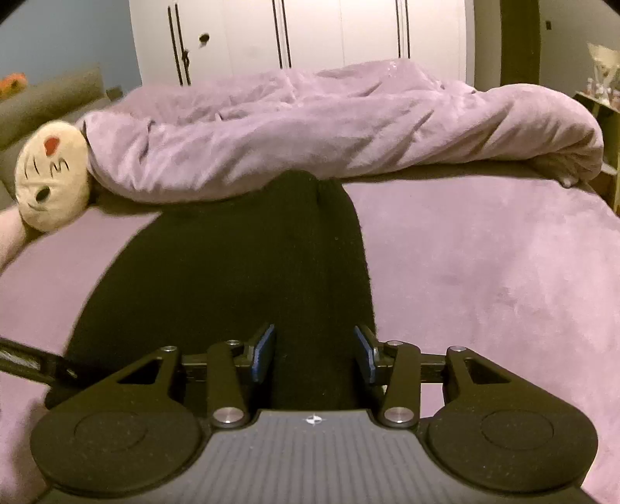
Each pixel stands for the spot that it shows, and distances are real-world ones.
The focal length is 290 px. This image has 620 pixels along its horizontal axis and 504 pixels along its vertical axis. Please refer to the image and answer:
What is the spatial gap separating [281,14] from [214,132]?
1675 mm

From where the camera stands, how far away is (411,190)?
1.374 feet

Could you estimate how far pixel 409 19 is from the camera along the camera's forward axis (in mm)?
1293

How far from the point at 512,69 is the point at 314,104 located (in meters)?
3.380

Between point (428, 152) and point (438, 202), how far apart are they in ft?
0.330

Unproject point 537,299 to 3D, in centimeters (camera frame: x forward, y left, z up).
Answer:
(22.6, -22.3, -4.0)

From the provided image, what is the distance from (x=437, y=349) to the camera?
0.215 metres

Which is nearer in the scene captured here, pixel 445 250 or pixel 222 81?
pixel 445 250

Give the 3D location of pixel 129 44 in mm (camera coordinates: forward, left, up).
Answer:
(1443, 1481, 1720)

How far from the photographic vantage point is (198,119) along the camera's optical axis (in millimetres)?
849

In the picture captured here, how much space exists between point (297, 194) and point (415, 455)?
0.228 meters

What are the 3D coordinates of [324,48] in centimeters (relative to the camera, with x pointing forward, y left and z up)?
(153.7, -6.2, 139.2)

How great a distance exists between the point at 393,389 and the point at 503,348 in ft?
0.651

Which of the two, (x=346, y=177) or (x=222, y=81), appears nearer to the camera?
(x=346, y=177)

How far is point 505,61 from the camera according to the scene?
2.236 meters

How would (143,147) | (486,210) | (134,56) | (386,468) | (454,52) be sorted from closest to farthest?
(386,468), (486,210), (143,147), (454,52), (134,56)

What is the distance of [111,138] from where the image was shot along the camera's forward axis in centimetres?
46.8

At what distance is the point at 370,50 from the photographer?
4.908ft

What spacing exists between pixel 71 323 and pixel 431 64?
2.126 m

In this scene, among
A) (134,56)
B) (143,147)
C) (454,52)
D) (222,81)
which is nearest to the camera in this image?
(143,147)

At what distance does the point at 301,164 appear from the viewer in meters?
0.433

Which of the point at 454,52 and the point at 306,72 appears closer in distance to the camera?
the point at 306,72

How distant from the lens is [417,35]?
4.457ft
